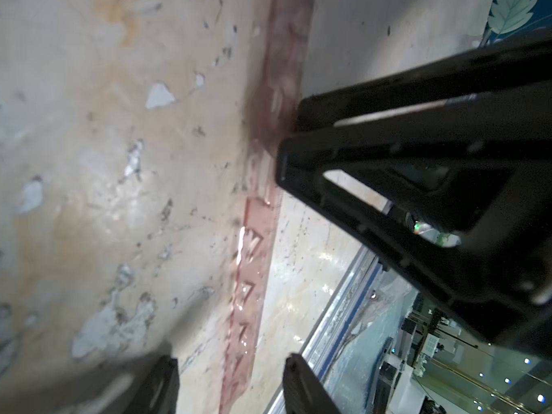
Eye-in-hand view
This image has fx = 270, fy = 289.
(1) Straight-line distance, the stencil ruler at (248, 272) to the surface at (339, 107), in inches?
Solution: Somewhere around 3 inches.
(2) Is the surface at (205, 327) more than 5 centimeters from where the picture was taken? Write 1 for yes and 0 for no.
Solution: 1
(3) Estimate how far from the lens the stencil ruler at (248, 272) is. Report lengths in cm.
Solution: Estimated at 12 centimeters.
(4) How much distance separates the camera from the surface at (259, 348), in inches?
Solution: Somewhere near 6 inches.
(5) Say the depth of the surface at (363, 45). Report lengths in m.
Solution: It's about 0.15 meters away.
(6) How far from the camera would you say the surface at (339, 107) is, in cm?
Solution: I'd estimate 10 centimeters.
